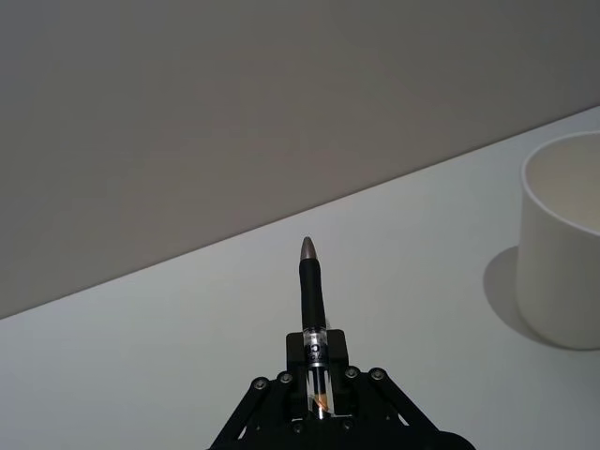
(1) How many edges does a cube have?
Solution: A cube has 12 edges.
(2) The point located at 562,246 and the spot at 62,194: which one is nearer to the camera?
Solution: point located at 562,246
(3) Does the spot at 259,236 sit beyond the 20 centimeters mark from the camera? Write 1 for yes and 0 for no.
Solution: 1
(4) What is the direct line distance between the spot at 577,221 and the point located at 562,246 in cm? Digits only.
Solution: 7.4
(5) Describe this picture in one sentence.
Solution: A black robot gripper holds a pen with a dark grip above a white surface, with a white cup at the right edge and a plain grey wall behind.
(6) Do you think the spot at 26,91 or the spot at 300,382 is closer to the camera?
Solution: spot at 300,382
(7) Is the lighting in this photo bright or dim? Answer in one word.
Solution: Dim
